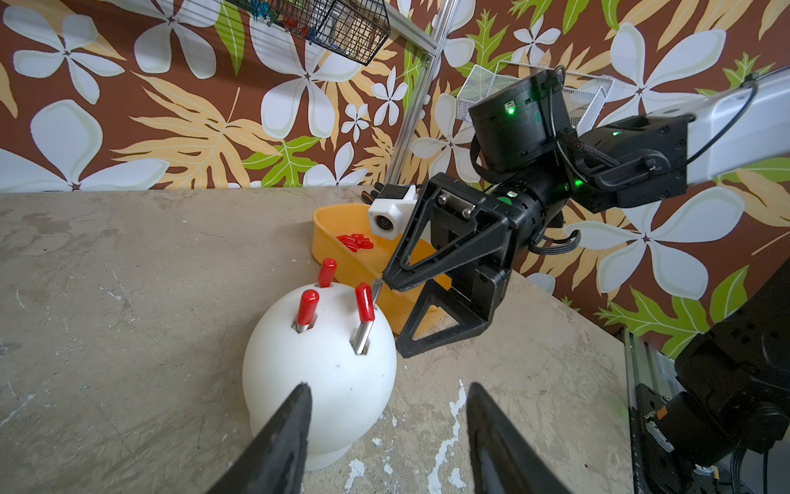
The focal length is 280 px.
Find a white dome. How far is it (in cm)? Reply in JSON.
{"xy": [321, 385], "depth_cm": 17.2}
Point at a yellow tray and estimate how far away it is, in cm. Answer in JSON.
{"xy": [318, 222], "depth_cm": 40.0}
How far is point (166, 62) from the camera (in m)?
0.41
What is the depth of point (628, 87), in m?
0.55
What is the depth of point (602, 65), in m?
0.57
